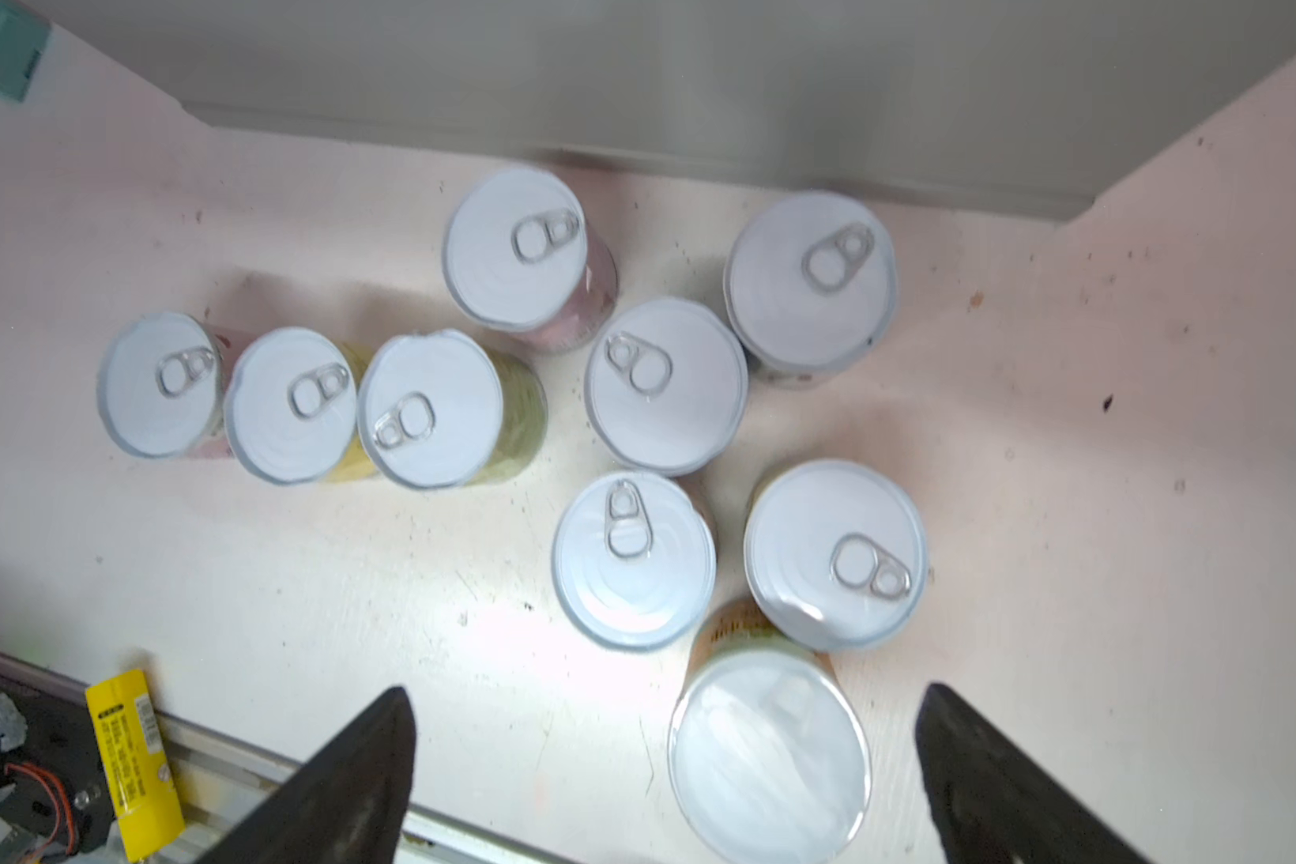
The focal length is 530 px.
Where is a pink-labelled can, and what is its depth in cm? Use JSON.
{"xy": [532, 273], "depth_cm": 25.3}
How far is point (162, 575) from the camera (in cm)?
34.2
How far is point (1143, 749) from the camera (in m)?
0.254
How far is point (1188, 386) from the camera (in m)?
0.262
